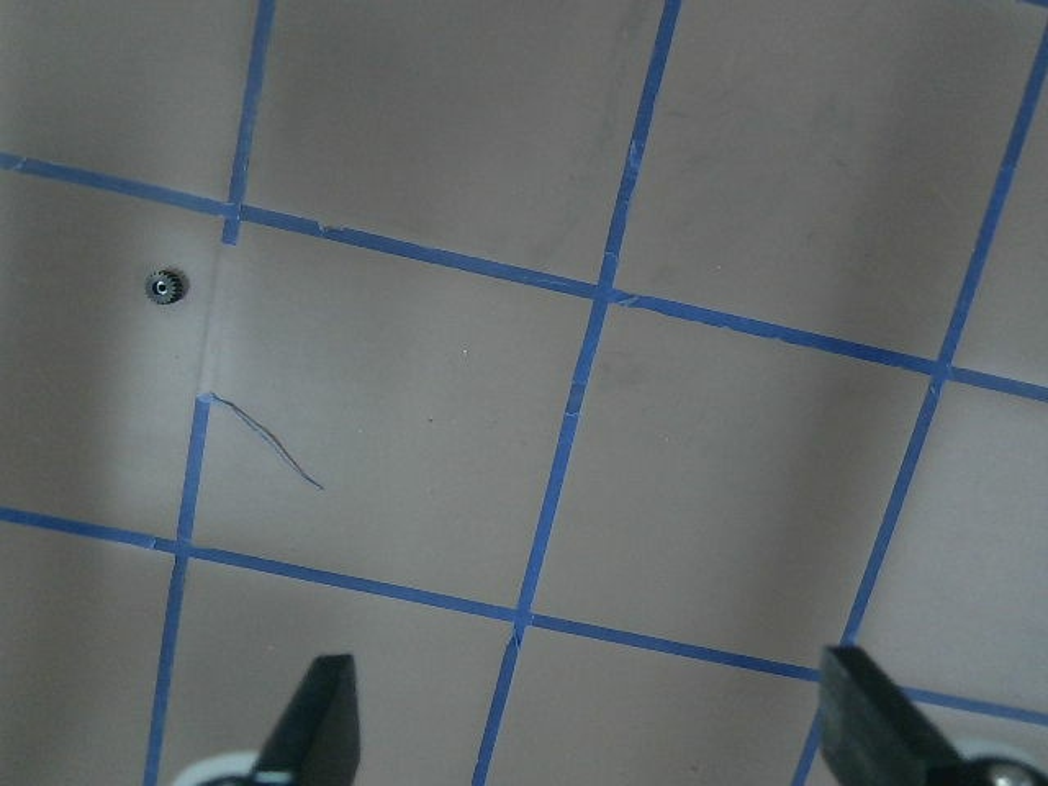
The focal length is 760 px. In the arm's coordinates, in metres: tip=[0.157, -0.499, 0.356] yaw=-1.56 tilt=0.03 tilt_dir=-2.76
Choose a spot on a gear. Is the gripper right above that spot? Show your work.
Gear: at (166, 285)
Where the gripper would land: (539, 402)
Gap right in the image ≈ -0.242 m
Gap up in the image ≈ 0.086 m
Image right, in the arm's axes = (cos(yaw), sin(yaw)) = (cos(-1.56), sin(-1.56)) = (0.011, -1.000)
Image up, in the arm's axes = (-sin(yaw), cos(yaw)) = (1.000, 0.011)
Move = gap right × image right + gap up × image up = -0.242 × (0.011, -1.000) + 0.086 × (1.000, 0.011) = (0.083, 0.243) m
New position = tip + move = (0.157, -0.499) + (0.083, 0.243) = (0.240, -0.256) m
Length of the move = √(0.083² + 0.243²) = 0.257 m
Lined up (within 0.02 m)? 0.257 ≥ 0.02, so no
